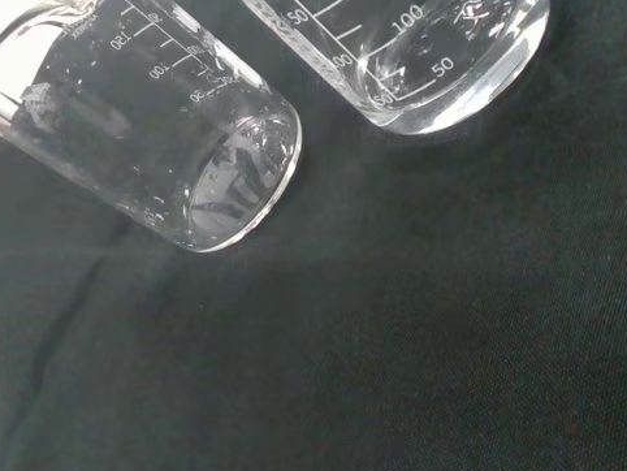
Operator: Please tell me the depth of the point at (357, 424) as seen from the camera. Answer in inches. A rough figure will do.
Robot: 7
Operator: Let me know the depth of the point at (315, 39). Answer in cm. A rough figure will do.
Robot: 20
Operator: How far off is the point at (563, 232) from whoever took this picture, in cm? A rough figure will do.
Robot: 18
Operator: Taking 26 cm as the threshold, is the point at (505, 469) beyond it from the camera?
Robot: Nope.
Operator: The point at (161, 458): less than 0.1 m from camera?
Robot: Nope.
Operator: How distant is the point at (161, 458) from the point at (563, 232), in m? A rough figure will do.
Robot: 0.13
